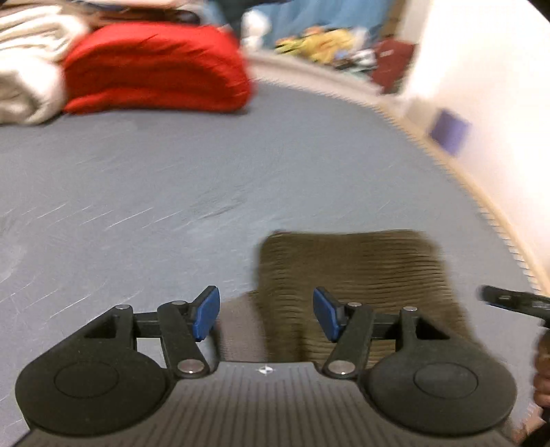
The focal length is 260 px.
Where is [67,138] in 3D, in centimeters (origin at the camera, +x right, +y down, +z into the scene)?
(-53.0, -23.6, 48.7)

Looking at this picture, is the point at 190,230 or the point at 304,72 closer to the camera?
the point at 190,230

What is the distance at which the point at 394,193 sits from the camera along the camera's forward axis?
60.8 centimetres

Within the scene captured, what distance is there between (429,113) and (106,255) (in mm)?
1726

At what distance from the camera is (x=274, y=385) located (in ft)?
0.175

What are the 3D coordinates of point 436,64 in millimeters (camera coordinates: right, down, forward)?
(1067, -1045, 1113)

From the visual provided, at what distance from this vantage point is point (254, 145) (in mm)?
616

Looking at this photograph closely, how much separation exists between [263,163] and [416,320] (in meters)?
0.513

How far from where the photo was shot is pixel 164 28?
551mm

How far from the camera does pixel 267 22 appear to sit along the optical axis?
1.410m

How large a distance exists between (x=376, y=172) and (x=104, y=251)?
0.677 metres

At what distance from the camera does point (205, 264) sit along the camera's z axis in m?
0.330

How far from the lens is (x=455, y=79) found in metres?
1.065

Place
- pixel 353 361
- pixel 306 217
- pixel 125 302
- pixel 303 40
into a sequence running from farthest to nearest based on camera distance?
pixel 303 40 → pixel 306 217 → pixel 125 302 → pixel 353 361

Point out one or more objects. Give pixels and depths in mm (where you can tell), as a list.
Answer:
- olive-brown corduroy pants (351, 272)
- grey bed sheet (171, 179): 446 mm
- white wall (488, 102)

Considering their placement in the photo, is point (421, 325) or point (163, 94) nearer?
point (421, 325)

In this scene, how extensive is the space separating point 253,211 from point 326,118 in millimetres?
690

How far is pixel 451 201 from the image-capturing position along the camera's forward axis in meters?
0.682
